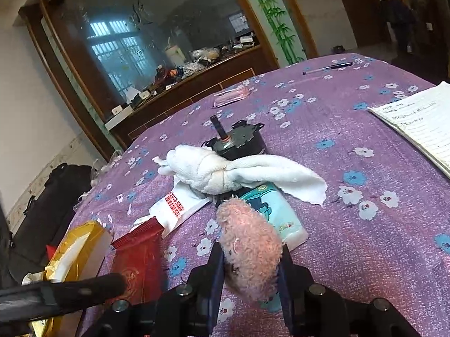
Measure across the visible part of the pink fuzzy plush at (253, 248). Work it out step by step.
Actual span ≈ 3.0 cm
Edge pixels: (224, 253), (283, 244)
Apparent span = √((283 − 224)² + (253 − 244)²) = 60 px
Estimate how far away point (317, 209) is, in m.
0.181
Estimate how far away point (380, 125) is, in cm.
22.5
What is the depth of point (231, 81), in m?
1.118
